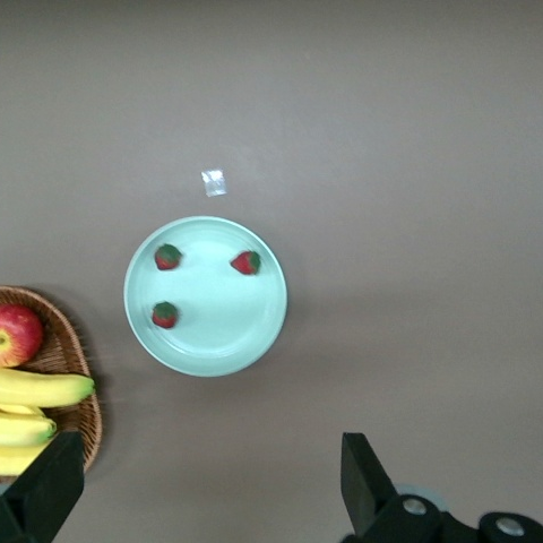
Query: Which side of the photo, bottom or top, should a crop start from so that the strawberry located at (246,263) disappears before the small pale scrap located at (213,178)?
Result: Bottom
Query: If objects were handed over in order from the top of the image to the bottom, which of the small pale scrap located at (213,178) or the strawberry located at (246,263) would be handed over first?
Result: The small pale scrap
